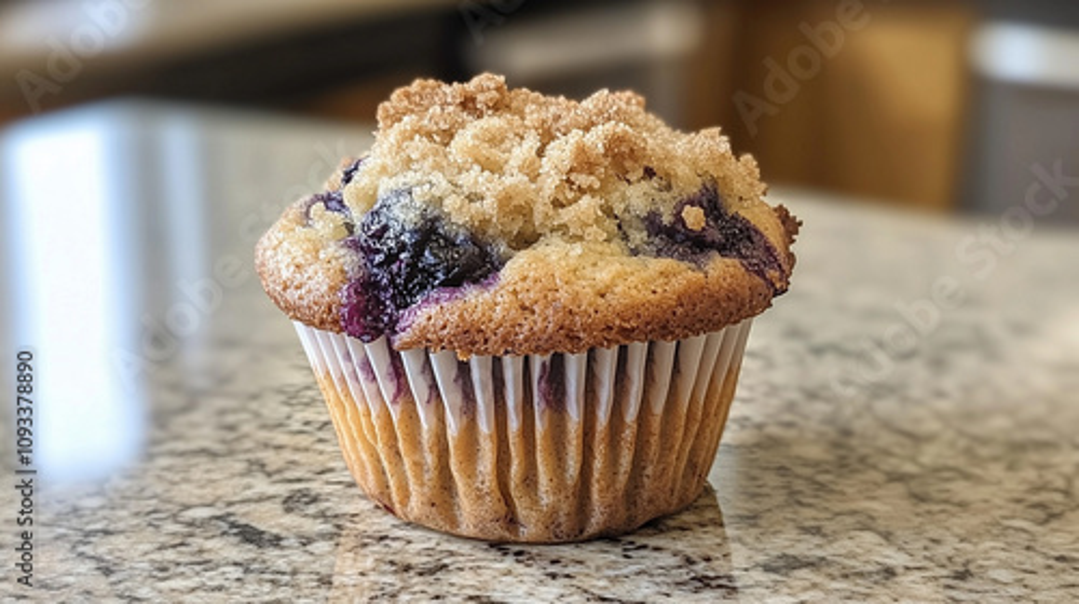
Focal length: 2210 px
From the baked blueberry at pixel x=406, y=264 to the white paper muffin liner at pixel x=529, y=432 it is 34 mm.
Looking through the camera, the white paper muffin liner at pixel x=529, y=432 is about 340 mm away.
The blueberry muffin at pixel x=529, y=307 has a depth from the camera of 322 mm.
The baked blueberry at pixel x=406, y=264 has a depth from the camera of 328 mm.
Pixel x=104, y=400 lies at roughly 418 mm from the camera.
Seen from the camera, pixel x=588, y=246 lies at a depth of 331 mm.
